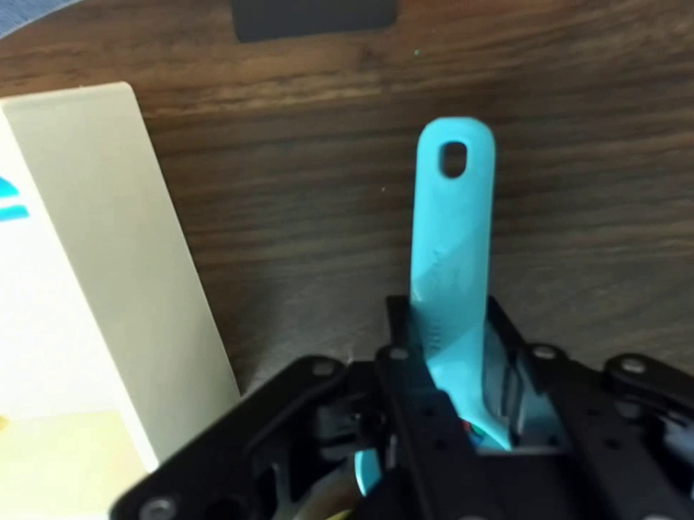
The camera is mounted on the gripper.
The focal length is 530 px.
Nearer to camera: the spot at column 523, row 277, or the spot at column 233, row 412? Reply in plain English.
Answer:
It's the spot at column 233, row 412.
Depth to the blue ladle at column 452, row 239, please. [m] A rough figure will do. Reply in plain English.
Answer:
It's 0.15 meters away.
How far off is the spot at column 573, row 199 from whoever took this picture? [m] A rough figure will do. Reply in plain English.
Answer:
Roughly 0.17 meters.
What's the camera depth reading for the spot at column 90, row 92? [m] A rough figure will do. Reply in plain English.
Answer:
Maybe 0.16 meters.
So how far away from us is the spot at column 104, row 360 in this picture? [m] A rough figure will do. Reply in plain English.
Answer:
Close to 0.15 meters.
